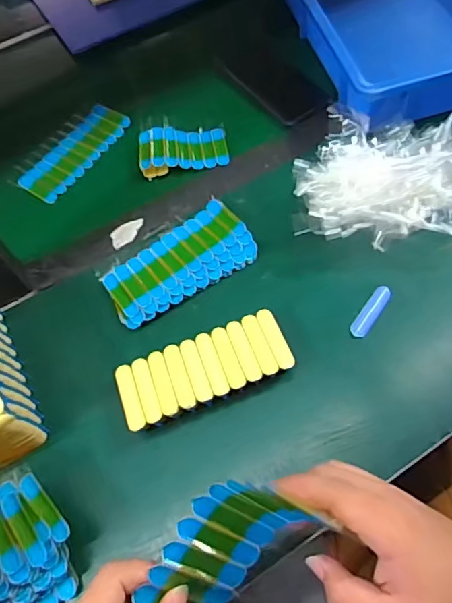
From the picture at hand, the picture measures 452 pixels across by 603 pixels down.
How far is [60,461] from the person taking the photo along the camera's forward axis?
471 mm

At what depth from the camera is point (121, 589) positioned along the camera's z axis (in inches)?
11.75

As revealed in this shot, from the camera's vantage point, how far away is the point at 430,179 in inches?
18.71

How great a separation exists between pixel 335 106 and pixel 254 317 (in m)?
0.30

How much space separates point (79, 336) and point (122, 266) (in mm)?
84

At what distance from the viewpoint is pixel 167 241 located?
549mm

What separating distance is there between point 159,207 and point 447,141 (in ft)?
1.05

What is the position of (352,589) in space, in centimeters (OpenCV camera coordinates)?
(7.6, 17.1, 30.0)

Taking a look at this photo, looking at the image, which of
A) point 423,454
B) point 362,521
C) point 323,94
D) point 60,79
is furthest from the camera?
point 60,79

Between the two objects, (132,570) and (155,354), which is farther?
(155,354)

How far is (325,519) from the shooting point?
292mm

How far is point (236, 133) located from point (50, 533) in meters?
0.48

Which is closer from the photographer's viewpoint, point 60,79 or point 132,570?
point 132,570

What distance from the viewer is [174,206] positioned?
0.59 meters

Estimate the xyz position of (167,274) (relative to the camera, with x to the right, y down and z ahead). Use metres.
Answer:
(-0.060, -0.029, 0.527)

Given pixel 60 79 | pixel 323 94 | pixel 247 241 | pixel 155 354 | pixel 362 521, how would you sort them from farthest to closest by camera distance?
1. pixel 60 79
2. pixel 323 94
3. pixel 247 241
4. pixel 155 354
5. pixel 362 521

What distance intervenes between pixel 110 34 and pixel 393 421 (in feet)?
2.26

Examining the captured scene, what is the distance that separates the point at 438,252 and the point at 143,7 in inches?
24.35

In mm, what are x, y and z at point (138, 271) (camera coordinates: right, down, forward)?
(-90, -32, 532)

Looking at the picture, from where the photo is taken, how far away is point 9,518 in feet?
1.32

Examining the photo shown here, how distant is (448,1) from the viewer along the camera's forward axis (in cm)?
72.2

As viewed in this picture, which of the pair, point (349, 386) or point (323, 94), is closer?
point (349, 386)

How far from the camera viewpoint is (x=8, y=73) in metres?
1.29
